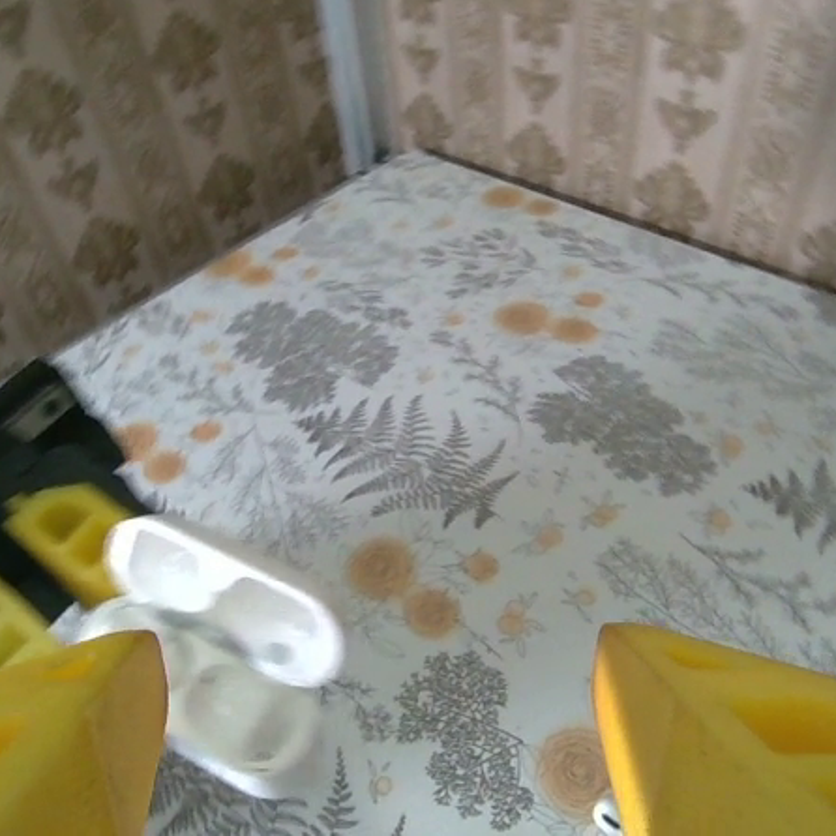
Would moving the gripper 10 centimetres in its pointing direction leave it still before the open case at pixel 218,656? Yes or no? No
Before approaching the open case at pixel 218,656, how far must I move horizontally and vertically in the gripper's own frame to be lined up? Left: 3.3 centimetres, down: 4.6 centimetres
